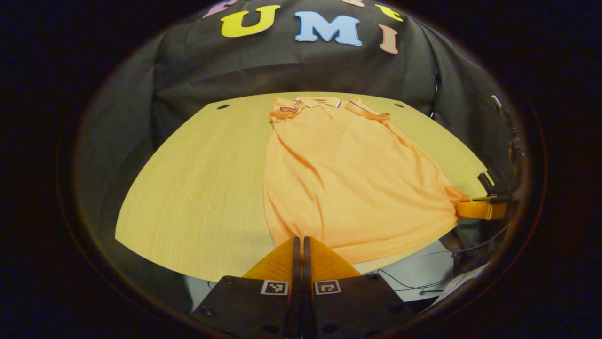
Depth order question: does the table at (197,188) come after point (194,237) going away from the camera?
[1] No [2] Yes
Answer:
[2]
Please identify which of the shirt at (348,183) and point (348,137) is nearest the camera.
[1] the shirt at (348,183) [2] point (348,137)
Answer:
[1]
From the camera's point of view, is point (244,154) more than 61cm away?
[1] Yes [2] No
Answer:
[2]
